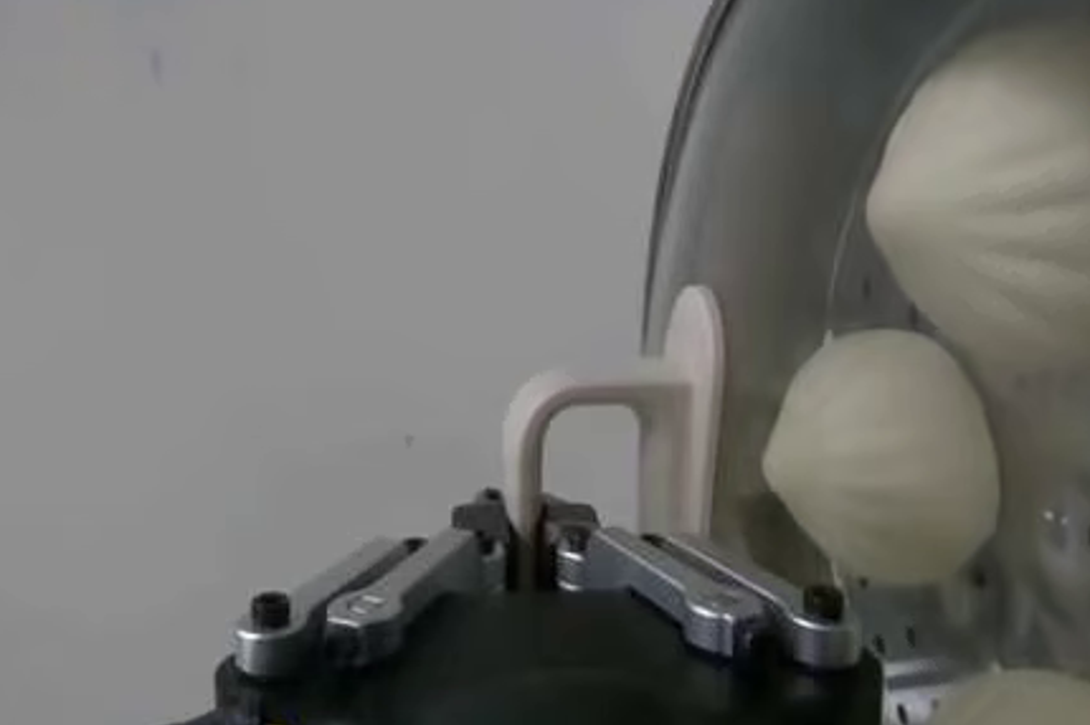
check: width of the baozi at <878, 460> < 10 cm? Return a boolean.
True
